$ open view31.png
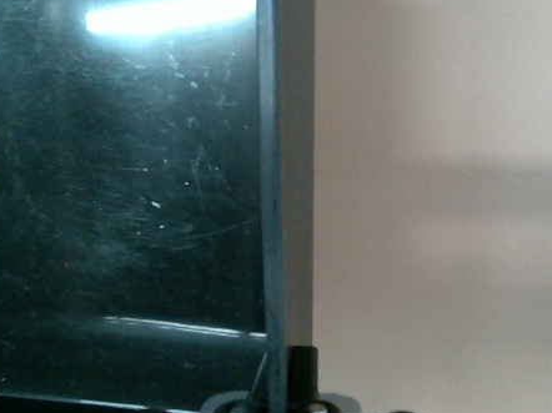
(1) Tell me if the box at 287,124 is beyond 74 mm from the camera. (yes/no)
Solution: yes
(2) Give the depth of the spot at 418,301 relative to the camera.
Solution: 287 mm
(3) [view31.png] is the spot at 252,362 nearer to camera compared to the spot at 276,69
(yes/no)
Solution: no
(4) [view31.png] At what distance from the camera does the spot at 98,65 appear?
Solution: 198 mm
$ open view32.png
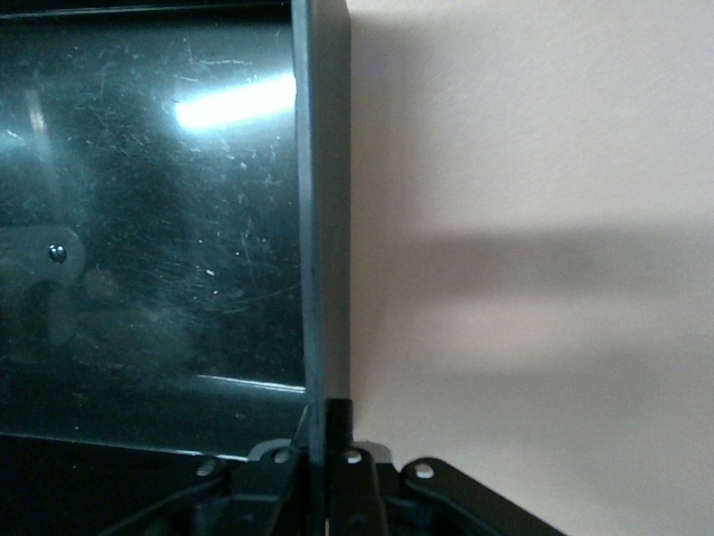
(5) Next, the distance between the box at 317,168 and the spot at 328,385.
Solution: 62 mm
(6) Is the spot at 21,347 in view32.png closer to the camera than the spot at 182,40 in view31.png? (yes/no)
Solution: no
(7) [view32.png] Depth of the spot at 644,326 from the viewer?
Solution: 186 mm
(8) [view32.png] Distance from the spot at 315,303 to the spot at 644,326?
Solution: 157 mm
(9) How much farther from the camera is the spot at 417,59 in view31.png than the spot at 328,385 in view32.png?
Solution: 131 mm
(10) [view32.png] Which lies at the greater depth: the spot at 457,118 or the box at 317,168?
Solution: the spot at 457,118
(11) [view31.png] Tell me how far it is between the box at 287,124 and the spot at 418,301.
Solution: 208 mm
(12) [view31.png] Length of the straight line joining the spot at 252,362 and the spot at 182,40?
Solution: 139 mm
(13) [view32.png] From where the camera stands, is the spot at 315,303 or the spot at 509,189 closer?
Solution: the spot at 315,303
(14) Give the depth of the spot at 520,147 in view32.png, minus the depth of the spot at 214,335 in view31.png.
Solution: -39 mm
